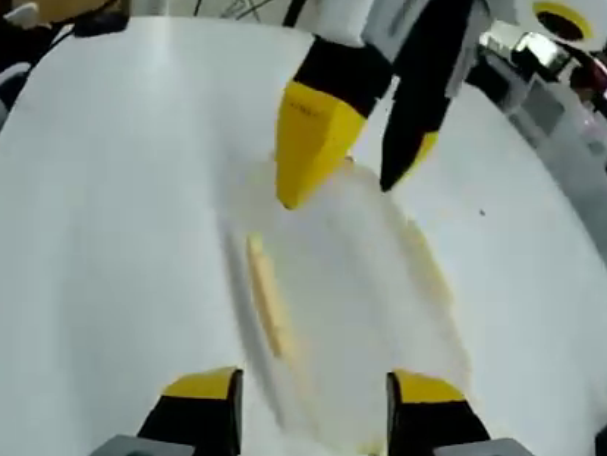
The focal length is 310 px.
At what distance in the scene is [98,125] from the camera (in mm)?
249

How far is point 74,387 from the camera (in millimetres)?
132

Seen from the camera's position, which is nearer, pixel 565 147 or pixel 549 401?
pixel 549 401

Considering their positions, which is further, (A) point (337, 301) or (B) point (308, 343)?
(A) point (337, 301)

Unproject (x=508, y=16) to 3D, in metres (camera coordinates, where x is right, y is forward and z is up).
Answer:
(0.097, 0.098, 0.102)

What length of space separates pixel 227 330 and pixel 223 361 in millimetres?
21

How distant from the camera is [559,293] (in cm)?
36.6

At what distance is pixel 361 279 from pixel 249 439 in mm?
152

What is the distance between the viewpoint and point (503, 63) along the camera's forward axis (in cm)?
340.1

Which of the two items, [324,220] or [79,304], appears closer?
[79,304]

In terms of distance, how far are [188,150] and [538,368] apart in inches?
17.86

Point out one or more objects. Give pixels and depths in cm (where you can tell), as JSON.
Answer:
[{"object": "yellow latch", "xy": [267, 293]}, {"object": "container", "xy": [342, 305], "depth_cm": 23.2}]

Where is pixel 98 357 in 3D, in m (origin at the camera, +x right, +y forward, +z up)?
(-0.128, 0.150, -0.079)

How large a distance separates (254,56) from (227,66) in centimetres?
6.5

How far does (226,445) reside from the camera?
0.063 metres

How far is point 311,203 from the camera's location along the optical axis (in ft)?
0.922

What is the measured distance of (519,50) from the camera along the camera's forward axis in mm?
3443

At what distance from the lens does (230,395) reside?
0.087 m
